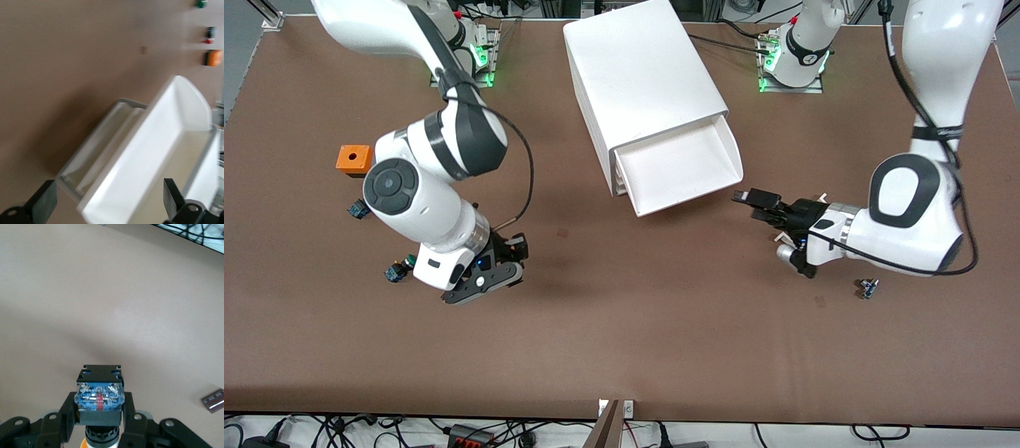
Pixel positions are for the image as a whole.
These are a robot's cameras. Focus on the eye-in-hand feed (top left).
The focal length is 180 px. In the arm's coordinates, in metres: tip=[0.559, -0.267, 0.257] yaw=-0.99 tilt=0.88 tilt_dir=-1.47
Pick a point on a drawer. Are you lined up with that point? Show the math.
Drawer: at (167, 140)
Going straight down, the gripper lands at: (10, 106)
Error right in the image ≈ 0.223 m
Error up in the image ≈ -0.095 m
Image right, in the arm's axes = (cos(yaw), sin(yaw)) = (cos(-0.99), sin(-0.99)) = (0.549, -0.836)
Image up, in the arm's axes = (-sin(yaw), cos(yaw)) = (0.836, 0.549)
Move = error right × image right + error up × image up = 0.223 × (0.549, -0.836) + (-0.095) × (0.836, 0.549) = (0.043, -0.239) m
Target = tip + move = (0.559, -0.267) + (0.043, -0.239) = (0.602, -0.506) m
Length of the move = √(0.043² + (-0.239)²) = 0.243 m
Lined up (within 0.02 m)? 0.243 ≥ 0.02, so no
